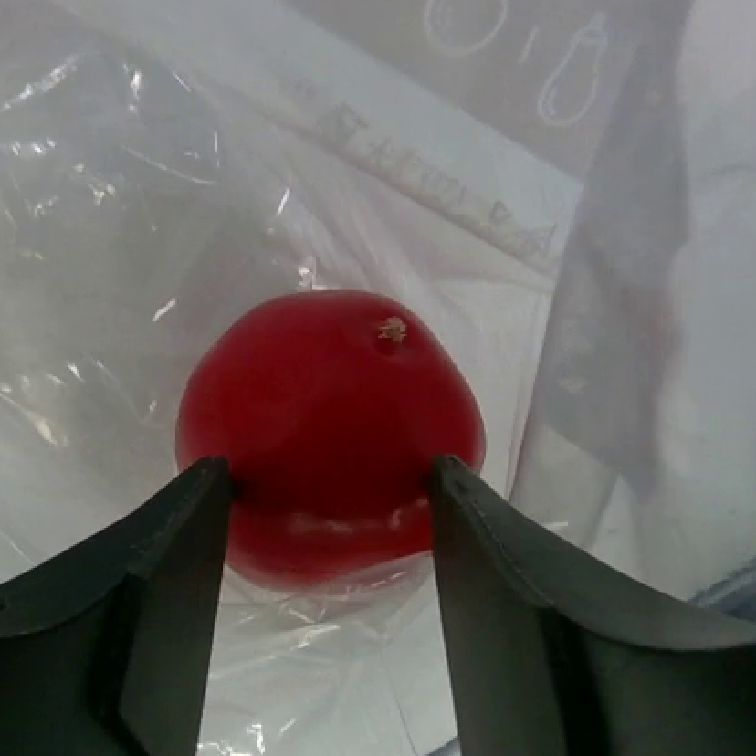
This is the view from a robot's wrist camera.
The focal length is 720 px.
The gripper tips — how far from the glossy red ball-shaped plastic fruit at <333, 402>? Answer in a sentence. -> The distance separating the glossy red ball-shaped plastic fruit at <333, 402> from the fingertips is 0.7 inches.
